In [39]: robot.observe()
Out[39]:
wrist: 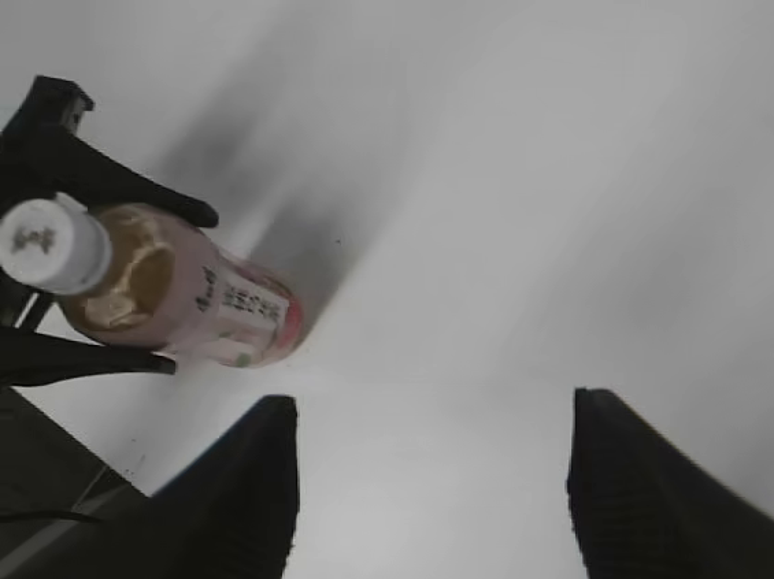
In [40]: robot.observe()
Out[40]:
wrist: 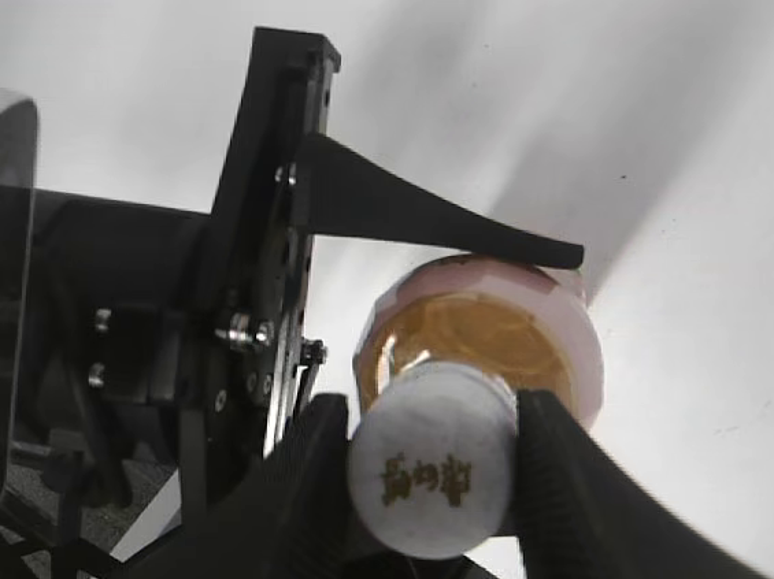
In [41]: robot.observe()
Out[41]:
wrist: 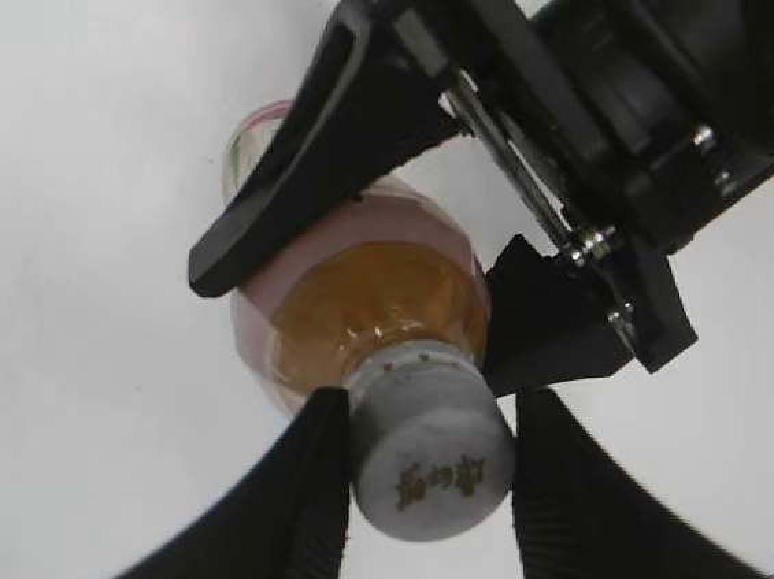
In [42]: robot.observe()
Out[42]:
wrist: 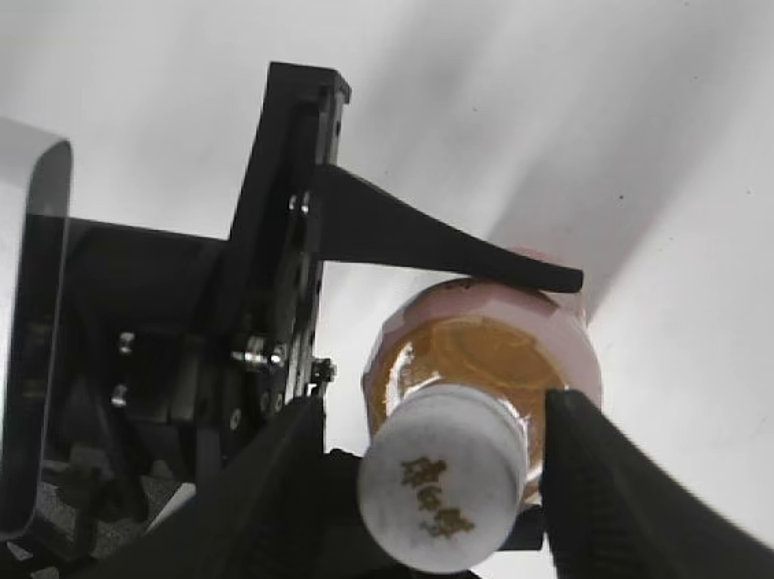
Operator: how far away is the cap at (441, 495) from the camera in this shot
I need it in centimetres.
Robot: 11.7cm
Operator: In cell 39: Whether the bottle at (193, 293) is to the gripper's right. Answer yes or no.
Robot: No
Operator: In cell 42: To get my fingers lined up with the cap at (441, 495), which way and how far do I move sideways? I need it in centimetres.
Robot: Right 0.1cm
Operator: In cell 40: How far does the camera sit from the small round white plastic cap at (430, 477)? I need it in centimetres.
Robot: 11.0cm
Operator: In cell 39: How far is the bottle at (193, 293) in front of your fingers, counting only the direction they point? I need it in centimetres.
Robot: 16.3cm
